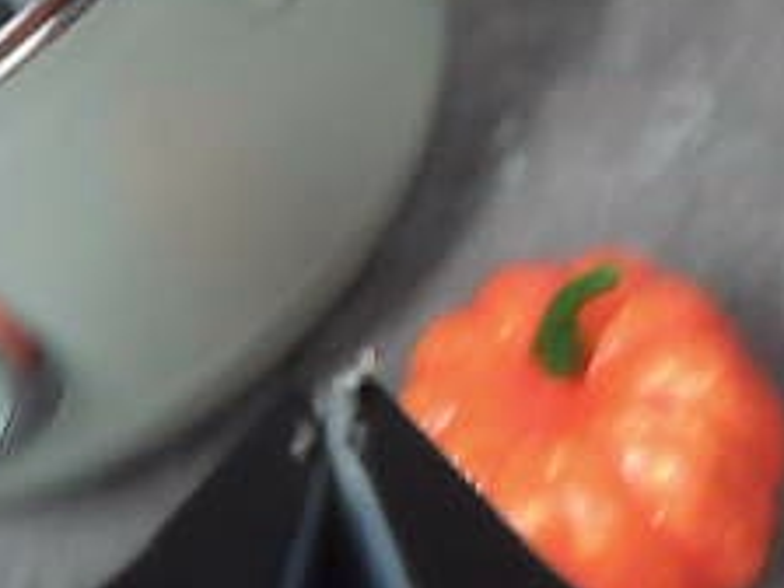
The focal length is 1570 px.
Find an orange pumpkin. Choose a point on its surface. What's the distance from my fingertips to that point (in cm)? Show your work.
Where the fingertips would meet: at (331, 418), depth ~ 13.4 cm
Orange pumpkin: at (589, 390), depth ~ 31.2 cm
Forward = object depth - fingertip depth = 31.2 - 13.4 = 17.8 cm
Right of the fingertips ~ 5.1 cm
Down from the fingertips ~ 2.9 cm
Total distance = sqrt(forward**2 + right**2 + down**2) = sqrt(17.8**2 + 5.1**2 + 2.9**2) = 18.7 cm
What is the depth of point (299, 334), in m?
0.396
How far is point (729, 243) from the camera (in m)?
0.382
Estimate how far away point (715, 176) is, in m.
0.397
